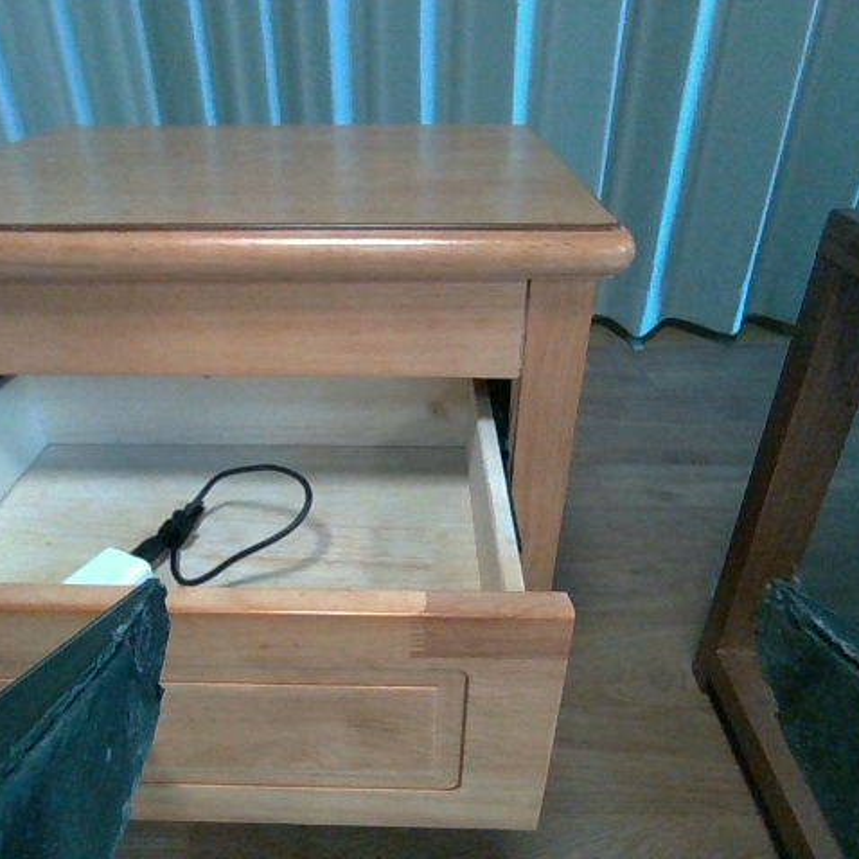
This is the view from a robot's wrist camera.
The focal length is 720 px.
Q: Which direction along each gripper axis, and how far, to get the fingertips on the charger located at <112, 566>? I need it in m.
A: 0.171 to the left, 0.205 down and 0.246 forward
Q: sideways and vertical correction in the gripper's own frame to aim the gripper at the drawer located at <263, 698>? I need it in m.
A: 0.060 to the left and 0.170 down
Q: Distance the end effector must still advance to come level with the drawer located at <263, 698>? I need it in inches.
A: 4.9
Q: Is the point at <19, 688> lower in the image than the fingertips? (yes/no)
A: Yes
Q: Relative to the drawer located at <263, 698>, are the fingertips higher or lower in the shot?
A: Higher
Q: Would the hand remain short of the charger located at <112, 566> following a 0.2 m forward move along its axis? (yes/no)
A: Yes
